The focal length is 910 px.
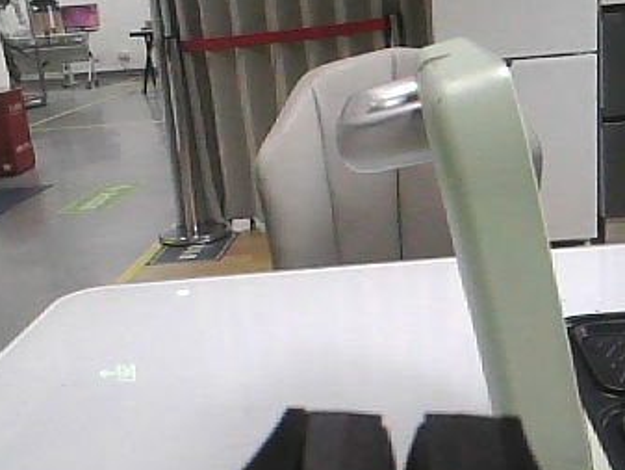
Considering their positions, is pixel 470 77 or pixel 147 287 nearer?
pixel 470 77

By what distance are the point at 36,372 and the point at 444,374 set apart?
330 mm

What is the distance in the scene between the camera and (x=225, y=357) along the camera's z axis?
733mm

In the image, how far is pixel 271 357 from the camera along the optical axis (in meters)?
0.722

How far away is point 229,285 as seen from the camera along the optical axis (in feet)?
3.029

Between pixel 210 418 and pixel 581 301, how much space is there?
1.099ft

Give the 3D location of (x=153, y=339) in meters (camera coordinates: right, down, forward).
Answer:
(-0.135, 0.089, 0.794)

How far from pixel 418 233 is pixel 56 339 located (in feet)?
3.043

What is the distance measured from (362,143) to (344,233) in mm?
1280

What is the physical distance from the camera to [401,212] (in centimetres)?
165.2

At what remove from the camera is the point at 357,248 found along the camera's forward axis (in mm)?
1651

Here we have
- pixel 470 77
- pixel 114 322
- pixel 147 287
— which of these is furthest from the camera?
pixel 147 287

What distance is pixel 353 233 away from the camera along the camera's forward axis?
164.7 cm

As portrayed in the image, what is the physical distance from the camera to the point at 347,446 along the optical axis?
10.7cm

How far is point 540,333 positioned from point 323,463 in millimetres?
227

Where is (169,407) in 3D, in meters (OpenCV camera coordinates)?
(-0.101, 0.123, 0.656)

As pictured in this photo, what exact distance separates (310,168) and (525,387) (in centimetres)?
129.3

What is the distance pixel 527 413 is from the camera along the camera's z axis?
1.063 ft

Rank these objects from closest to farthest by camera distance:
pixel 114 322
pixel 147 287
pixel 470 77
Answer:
1. pixel 470 77
2. pixel 114 322
3. pixel 147 287

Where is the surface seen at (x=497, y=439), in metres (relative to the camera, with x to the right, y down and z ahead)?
(0.022, 0.024, 0.106)

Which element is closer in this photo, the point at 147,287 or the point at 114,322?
the point at 114,322

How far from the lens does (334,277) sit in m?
0.905
